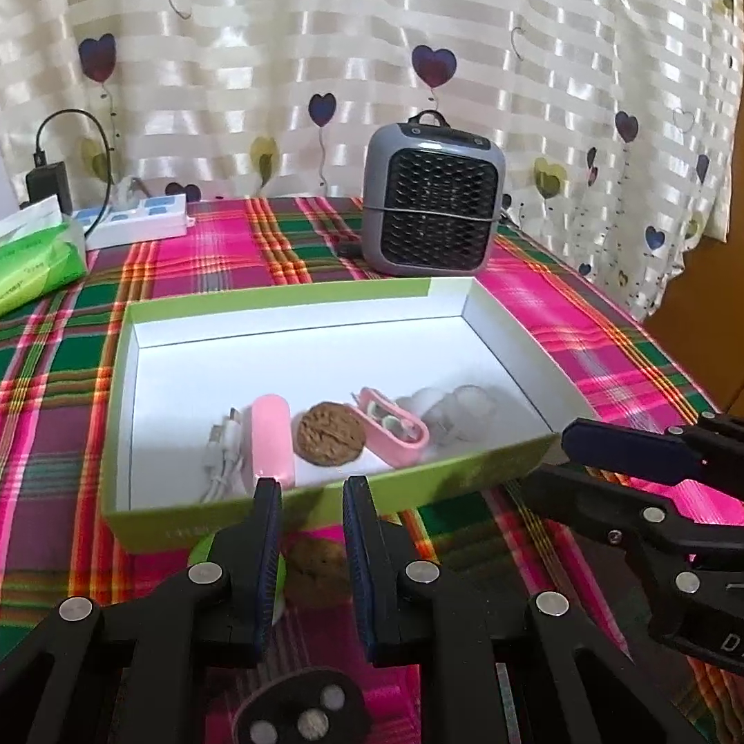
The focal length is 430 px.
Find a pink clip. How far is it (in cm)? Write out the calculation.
Location: (400, 453)
Edges: (354, 409), (421, 453)
Size in the image = sqrt((421 - 354)^2 + (453 - 409)^2) = 80 px
Actual size ≈ 3.9 cm
Distance = focal length * actual size / size in the image = 430 * 3.9 / 80 = 21.0 cm
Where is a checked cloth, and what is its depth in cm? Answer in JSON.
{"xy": [8, 437], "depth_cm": 19.9}
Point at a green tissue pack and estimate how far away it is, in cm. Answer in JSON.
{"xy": [32, 253], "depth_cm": 29.0}
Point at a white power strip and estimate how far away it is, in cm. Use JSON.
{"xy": [162, 216], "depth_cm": 38.7}
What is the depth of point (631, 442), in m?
0.12
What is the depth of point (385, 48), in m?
0.42
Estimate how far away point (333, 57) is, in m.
0.40
